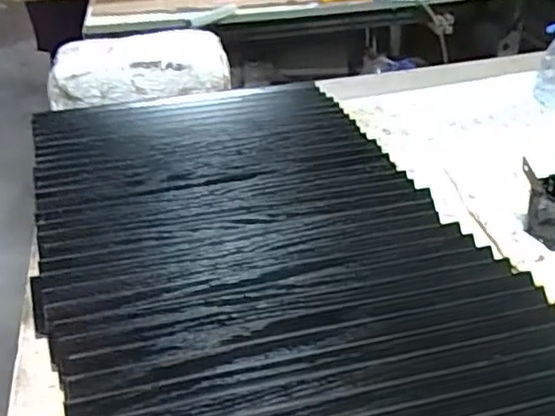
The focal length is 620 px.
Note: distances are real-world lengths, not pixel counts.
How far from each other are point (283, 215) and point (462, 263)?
189mm

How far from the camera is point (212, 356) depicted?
483 millimetres

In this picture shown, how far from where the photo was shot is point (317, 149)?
0.753 metres

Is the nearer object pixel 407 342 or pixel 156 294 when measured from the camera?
pixel 407 342

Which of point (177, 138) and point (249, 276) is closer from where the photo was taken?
point (249, 276)

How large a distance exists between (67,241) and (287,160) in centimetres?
26.3

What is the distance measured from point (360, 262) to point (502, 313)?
133mm

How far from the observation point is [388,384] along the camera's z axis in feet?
1.477

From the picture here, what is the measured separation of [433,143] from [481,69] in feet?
0.984

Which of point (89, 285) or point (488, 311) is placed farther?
point (89, 285)

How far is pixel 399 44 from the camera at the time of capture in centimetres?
257.6

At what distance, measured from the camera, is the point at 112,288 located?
1.833 ft

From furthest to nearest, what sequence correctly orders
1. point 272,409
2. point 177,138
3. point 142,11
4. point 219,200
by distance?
point 142,11 → point 177,138 → point 219,200 → point 272,409

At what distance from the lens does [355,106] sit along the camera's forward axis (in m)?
1.002

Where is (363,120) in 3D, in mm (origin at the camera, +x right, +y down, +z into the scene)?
(127, -129, 914)

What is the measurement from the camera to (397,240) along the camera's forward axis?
0.594 meters

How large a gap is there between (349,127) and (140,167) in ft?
0.872

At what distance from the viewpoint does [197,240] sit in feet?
2.019

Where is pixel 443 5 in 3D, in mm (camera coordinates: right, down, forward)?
(414, -507, 1543)

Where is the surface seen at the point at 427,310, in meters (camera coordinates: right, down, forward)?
(0.122, 0.083, 0.504)

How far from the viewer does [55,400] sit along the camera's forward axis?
0.519 meters

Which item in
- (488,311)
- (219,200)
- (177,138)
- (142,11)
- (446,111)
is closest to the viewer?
(488,311)

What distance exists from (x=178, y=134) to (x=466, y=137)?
410 millimetres
